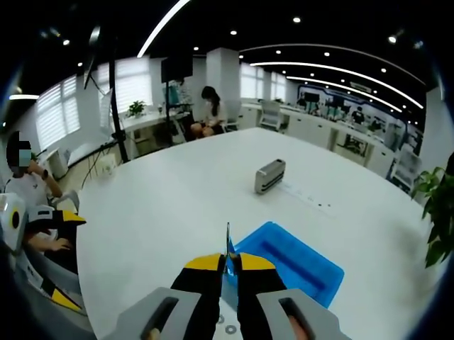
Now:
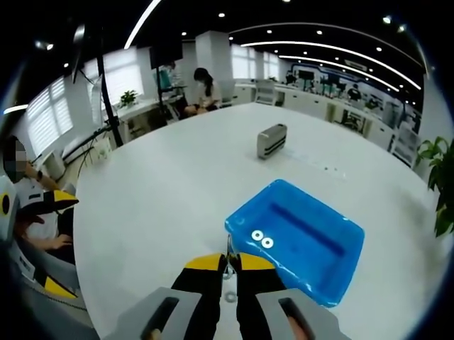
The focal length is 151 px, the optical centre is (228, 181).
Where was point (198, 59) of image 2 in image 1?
[208, 76]
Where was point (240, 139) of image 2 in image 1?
[241, 170]
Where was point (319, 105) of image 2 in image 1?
[322, 130]
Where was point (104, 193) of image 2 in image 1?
[108, 210]
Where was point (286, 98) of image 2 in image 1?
[290, 121]
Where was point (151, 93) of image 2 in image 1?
[159, 106]
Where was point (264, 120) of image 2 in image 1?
[265, 149]
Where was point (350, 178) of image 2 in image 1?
[343, 214]
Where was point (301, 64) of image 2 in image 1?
[307, 86]
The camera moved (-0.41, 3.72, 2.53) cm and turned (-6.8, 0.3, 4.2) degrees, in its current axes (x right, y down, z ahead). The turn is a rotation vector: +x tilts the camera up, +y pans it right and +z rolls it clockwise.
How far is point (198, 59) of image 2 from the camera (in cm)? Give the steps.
Same point in image 1: (208, 76)
Lens distortion: too large to triangulate
Depth by eye: about 293.9 cm
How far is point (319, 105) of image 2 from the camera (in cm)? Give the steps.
Same point in image 1: (322, 130)
Lens distortion: too large to triangulate
Depth by eye: about 178.6 cm
